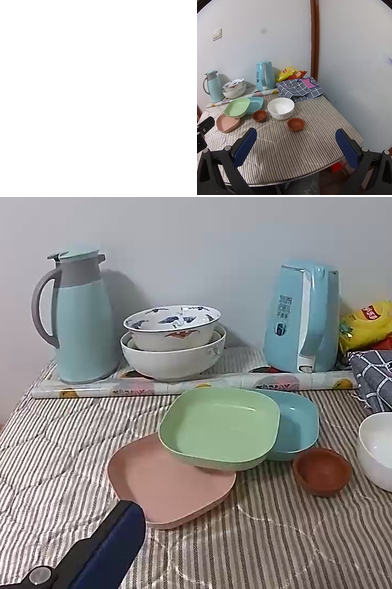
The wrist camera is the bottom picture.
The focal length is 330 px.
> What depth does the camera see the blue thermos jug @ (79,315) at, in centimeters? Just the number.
56.8
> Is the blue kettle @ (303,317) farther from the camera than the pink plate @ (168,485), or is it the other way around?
blue kettle
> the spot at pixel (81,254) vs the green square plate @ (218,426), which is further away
spot at pixel (81,254)
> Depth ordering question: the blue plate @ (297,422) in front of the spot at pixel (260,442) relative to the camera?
No.
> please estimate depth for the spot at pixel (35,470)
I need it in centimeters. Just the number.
43.6
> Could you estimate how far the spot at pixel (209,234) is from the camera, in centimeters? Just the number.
62.2
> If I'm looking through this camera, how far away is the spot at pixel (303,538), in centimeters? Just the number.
31.8
